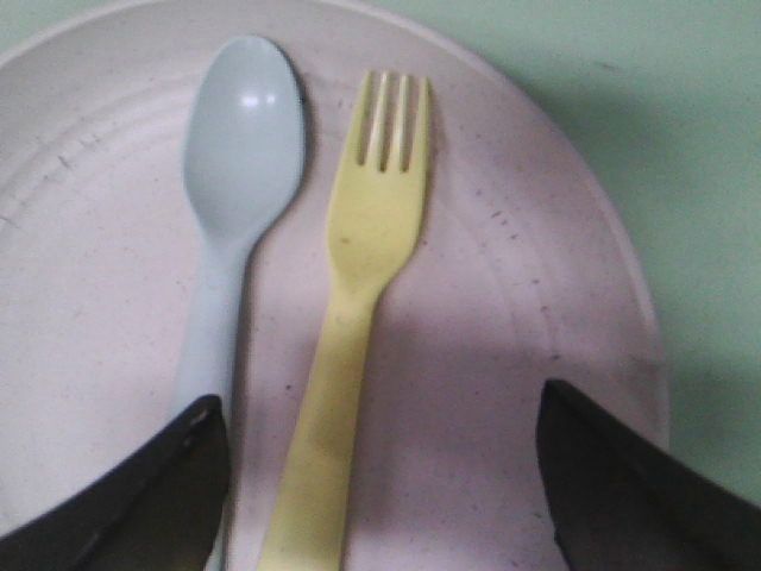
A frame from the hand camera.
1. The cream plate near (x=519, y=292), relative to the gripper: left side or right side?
Right, I think.
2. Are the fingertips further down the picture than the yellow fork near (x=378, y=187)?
Yes.
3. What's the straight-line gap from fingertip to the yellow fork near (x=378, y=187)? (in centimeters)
The fingertips are 6.9 centimeters from the yellow fork near (x=378, y=187).
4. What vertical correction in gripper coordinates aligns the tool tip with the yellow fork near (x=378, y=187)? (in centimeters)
In the gripper's frame, the vertical correction needed to align with the yellow fork near (x=378, y=187) is 3.6 centimeters up.
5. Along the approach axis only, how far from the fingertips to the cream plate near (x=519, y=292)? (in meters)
The cream plate near (x=519, y=292) is 0.048 meters ahead.
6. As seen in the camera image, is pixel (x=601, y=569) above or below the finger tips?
In the camera image, pixel (x=601, y=569) is below the finger tips.
